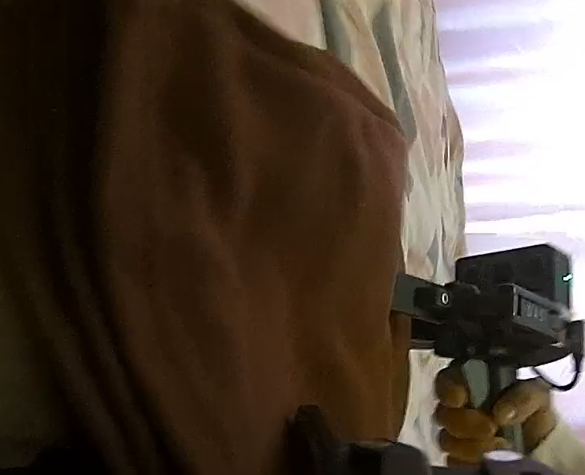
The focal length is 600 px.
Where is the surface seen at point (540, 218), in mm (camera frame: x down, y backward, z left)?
(-69, -1782, -790)

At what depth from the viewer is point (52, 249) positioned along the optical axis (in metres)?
0.094

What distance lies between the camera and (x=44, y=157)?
95 millimetres

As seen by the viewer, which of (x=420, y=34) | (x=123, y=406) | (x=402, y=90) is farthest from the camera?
(x=420, y=34)

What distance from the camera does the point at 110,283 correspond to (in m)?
0.097

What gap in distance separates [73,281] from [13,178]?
0.068 ft

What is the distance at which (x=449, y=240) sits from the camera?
42.34 inches

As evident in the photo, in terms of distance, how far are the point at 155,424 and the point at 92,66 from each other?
0.209 ft

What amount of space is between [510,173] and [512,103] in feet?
0.721

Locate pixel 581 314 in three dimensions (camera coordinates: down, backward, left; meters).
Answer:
(0.234, -1.758, -0.940)

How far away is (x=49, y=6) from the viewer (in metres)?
0.098

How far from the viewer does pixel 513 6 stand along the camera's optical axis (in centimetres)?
170.1

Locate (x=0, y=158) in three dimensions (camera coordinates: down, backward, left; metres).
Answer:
(-0.014, -0.093, 0.050)

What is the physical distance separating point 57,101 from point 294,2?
215 millimetres

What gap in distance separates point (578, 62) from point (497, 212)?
55.7 cm

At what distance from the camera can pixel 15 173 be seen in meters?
0.093

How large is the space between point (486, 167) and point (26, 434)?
186.5cm

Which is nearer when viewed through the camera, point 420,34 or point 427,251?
point 427,251

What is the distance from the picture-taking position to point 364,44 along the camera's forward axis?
1.606 ft

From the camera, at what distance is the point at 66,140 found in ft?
0.313

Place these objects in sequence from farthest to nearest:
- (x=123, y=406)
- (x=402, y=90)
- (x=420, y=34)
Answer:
1. (x=420, y=34)
2. (x=402, y=90)
3. (x=123, y=406)
